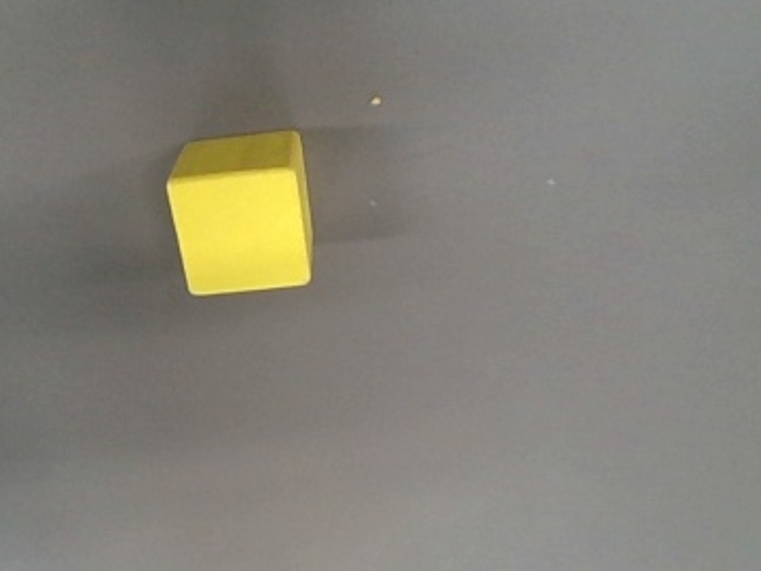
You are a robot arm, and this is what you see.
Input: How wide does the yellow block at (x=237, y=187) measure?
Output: Around 5 cm across.
